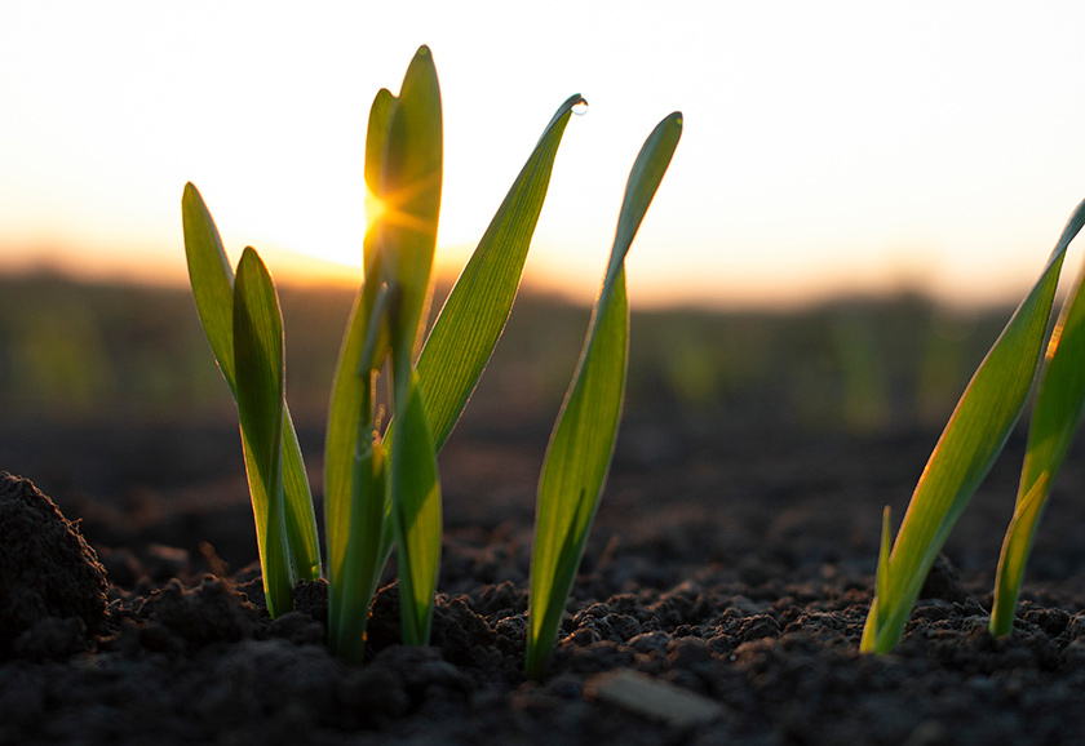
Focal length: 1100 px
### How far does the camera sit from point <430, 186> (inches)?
6.0

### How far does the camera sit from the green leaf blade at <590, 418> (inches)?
6.4

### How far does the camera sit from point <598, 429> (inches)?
6.4

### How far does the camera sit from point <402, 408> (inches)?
6.0

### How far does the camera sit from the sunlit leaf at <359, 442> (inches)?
6.1

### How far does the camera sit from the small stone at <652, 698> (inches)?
5.7

